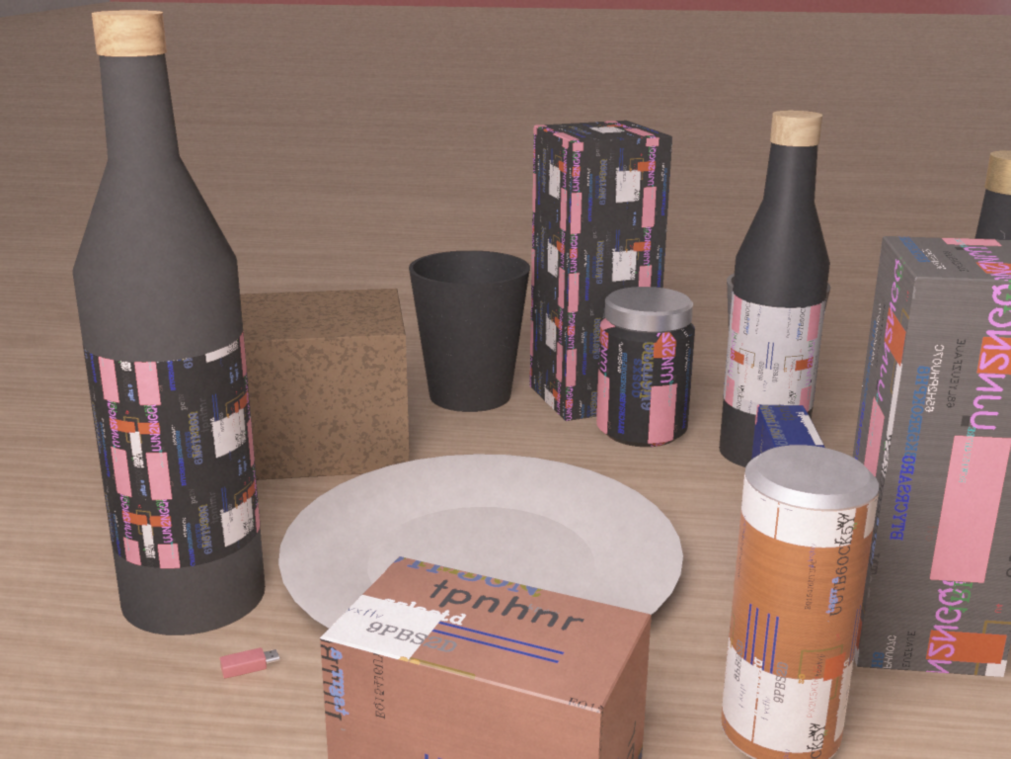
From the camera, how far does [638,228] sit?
0.787m

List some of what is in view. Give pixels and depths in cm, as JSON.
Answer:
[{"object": "plug", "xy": [247, 661], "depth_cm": 54.3}, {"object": "jar", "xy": [645, 366], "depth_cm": 75.5}]

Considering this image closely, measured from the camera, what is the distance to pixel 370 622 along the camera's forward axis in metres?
0.453

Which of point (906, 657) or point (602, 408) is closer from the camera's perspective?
point (906, 657)

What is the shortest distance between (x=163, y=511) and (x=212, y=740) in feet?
0.372

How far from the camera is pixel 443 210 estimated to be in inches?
56.27

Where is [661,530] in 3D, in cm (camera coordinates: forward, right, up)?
(64.5, 9.0, -8.7)

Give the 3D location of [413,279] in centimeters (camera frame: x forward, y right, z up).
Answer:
(81.3, -6.7, 7.3)

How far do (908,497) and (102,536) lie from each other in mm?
453

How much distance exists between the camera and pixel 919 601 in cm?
53.5

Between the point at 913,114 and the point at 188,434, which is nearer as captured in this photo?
the point at 188,434

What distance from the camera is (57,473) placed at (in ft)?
2.429

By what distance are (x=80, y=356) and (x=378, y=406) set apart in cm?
35.1

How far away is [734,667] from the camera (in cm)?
48.4

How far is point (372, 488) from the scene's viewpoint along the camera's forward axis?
0.694 m

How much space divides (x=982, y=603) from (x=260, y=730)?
34.3 centimetres

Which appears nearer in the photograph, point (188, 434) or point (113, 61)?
point (113, 61)

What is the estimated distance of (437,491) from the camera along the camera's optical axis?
70.1cm
